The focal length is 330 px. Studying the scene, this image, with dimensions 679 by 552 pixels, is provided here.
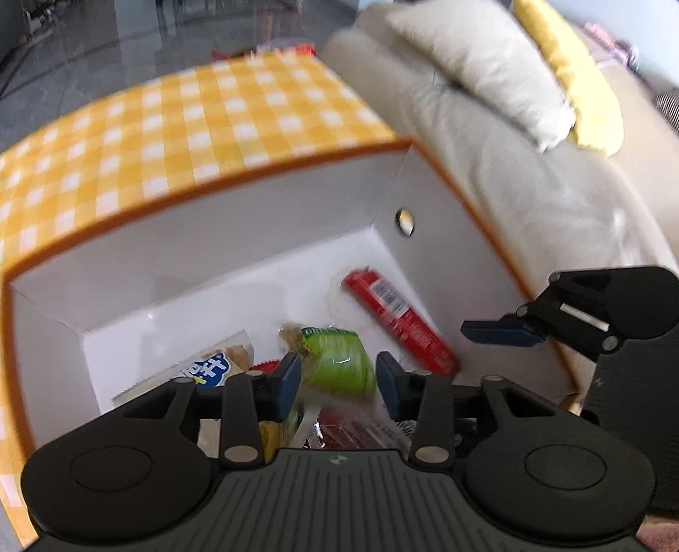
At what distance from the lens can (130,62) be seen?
1089 mm

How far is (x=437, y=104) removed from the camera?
1.697 ft

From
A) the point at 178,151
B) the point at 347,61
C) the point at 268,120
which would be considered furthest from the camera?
the point at 347,61

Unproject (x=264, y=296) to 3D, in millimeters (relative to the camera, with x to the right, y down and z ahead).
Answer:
(-60, 17, 259)

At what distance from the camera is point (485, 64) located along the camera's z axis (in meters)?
0.455

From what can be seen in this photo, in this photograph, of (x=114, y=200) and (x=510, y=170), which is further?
(x=510, y=170)

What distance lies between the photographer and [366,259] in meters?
0.295

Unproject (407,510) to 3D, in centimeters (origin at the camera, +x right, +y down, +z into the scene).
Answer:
(1.2, 4.0, 4.5)

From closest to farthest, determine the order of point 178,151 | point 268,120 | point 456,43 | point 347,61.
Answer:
point 178,151 → point 268,120 → point 456,43 → point 347,61

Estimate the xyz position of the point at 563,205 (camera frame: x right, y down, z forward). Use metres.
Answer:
(0.366, -0.118, 0.432)

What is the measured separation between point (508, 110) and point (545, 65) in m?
0.207

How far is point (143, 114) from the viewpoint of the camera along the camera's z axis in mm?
332

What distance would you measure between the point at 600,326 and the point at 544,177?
44.6cm

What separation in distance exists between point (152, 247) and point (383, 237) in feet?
0.665

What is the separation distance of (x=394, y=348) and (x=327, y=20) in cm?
219.4

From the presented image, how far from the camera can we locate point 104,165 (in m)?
0.285

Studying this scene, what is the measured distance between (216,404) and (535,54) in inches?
31.48

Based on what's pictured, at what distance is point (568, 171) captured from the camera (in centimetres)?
47.6

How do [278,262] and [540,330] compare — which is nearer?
[540,330]

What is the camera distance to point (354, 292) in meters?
0.269

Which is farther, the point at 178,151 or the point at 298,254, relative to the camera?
the point at 178,151

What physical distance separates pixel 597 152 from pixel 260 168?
2.778ft

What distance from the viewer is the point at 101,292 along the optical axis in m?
0.180
